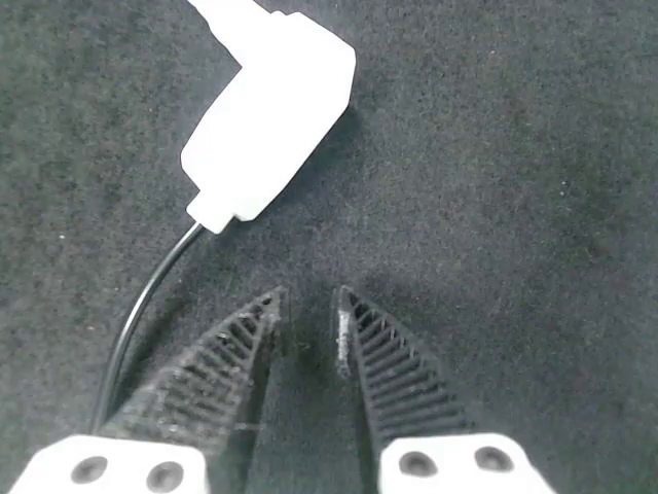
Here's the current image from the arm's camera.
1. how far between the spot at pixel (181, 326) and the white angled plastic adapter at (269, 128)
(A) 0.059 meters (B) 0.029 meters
A
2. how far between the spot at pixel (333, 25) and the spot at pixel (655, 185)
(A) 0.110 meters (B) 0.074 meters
A
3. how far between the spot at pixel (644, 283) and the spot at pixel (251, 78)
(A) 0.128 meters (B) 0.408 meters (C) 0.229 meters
A
